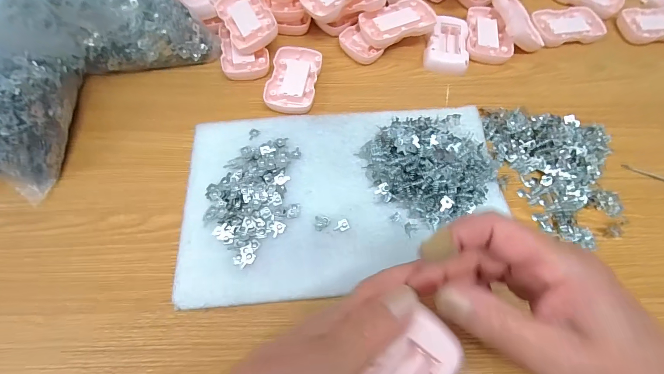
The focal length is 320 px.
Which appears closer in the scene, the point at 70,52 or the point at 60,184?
the point at 60,184

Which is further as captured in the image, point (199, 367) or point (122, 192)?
point (122, 192)

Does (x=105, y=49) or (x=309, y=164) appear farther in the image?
(x=105, y=49)

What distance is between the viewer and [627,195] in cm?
33.5

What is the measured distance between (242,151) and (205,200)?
6.1cm

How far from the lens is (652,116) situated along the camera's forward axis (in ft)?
1.308

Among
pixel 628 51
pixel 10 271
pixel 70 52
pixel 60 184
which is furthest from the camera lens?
pixel 628 51

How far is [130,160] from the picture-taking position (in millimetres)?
337

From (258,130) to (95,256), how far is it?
190 millimetres

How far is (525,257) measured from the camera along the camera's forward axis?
0.168 m

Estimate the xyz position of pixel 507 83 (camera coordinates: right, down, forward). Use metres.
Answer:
(0.218, -0.128, 0.401)

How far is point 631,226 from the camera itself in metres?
0.320

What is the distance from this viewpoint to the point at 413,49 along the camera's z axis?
1.362ft

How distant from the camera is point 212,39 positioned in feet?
1.269

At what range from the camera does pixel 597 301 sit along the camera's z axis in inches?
6.09

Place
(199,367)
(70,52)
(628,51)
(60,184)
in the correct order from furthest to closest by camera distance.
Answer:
(628,51) > (70,52) > (60,184) > (199,367)

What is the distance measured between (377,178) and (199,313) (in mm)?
197

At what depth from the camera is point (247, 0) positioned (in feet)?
1.281

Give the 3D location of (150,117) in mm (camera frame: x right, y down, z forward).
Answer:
(-205, -78, 364)

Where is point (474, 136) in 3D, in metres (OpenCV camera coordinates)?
(0.151, -0.054, 0.343)

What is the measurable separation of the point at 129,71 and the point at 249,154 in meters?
0.193

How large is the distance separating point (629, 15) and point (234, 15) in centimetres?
52.9

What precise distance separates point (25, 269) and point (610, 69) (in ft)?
2.229
